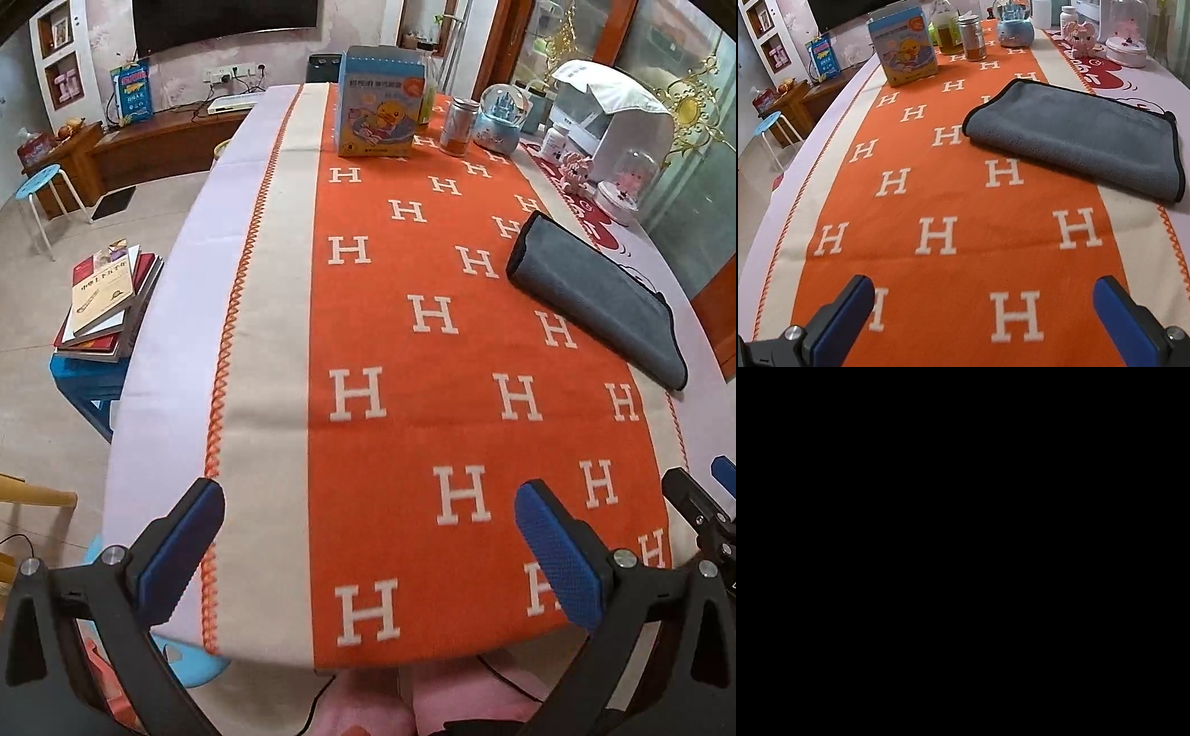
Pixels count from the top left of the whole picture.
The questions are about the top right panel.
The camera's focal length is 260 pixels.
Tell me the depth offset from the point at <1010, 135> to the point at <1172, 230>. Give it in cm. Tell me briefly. -11.5cm.
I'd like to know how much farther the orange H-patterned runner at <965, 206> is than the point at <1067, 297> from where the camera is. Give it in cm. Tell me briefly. The orange H-patterned runner at <965, 206> is farther by 9.6cm.
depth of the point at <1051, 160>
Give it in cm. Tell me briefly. Roughly 30.3cm from the viewpoint.
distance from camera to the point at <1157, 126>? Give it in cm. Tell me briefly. The point at <1157, 126> sits about 30.9cm away.
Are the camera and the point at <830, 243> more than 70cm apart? no
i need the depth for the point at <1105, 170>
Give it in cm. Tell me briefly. About 26.7cm from the camera.
